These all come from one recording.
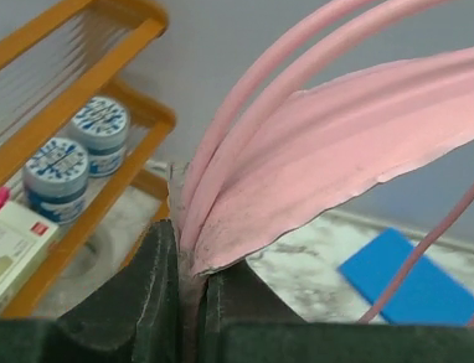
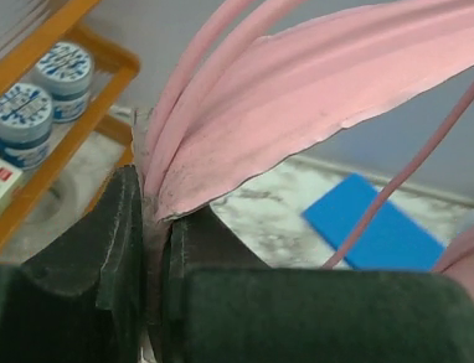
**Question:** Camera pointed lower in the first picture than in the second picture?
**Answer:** No.

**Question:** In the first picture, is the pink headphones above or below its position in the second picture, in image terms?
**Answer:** Below.

